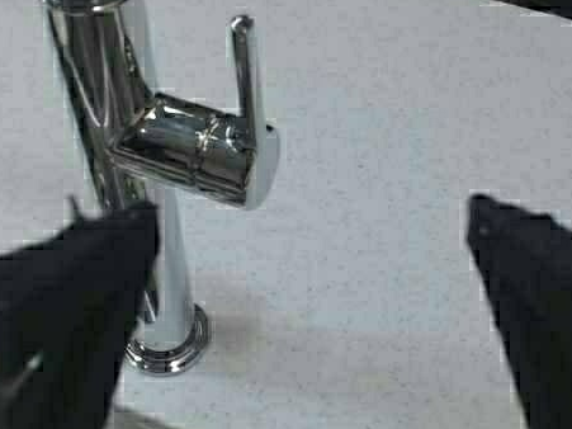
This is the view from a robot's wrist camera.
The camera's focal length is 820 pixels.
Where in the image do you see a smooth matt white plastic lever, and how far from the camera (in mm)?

The camera can't see the smooth matt white plastic lever from here.

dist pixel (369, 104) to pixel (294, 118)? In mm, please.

About 60 millimetres

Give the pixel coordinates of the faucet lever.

(245, 76)

